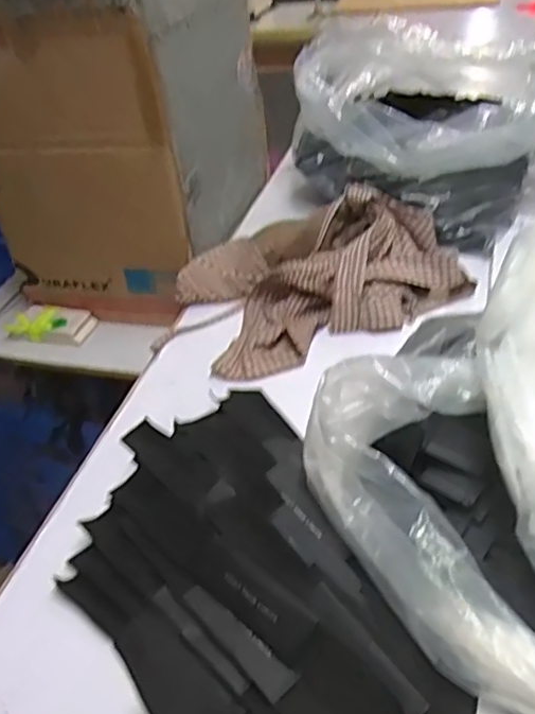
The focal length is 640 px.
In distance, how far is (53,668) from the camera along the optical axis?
482 millimetres

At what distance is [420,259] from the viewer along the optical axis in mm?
821

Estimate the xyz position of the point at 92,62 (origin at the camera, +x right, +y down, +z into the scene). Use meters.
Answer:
(-0.200, -0.337, 0.729)

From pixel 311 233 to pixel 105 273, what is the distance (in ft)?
0.995

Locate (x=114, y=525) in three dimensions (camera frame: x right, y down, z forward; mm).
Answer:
(-131, 145, 548)

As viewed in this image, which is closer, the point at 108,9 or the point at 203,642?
the point at 203,642

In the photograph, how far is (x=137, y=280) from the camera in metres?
0.929

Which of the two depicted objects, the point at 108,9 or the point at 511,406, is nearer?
the point at 511,406

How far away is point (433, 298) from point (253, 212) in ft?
1.227

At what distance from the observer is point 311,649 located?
442 millimetres

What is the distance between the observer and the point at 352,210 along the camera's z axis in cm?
84.3

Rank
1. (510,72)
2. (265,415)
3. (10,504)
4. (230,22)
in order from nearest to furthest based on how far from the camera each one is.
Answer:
1. (265,415)
2. (230,22)
3. (510,72)
4. (10,504)

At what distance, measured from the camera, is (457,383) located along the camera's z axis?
1.754 ft

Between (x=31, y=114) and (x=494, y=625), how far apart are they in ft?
2.403

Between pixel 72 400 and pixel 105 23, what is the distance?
1.974ft

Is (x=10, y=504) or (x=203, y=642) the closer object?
(x=203, y=642)

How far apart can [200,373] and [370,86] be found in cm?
62.9

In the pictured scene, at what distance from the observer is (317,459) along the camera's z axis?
21.29 inches

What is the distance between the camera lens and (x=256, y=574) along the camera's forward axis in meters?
0.473

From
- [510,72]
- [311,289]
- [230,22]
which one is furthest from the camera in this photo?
[510,72]

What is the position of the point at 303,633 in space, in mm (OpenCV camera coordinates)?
(25, 194, 447)

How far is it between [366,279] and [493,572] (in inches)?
15.50

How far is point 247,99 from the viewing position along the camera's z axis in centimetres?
99.7
